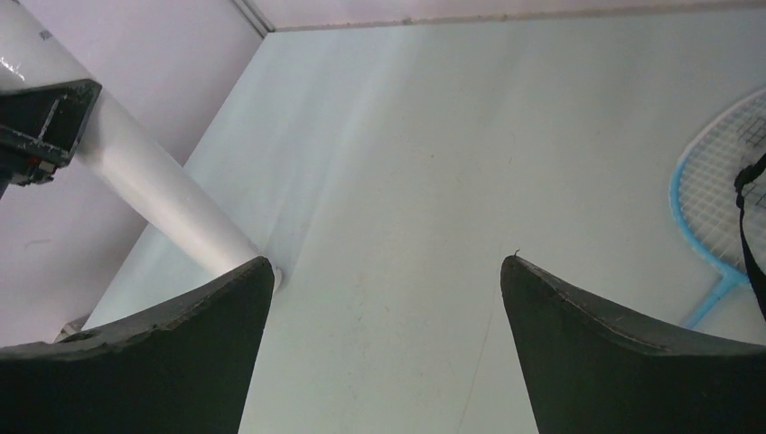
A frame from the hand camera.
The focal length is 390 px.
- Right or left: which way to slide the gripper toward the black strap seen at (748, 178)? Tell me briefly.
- Confirmed: right.
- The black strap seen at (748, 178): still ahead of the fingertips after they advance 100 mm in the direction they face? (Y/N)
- Y
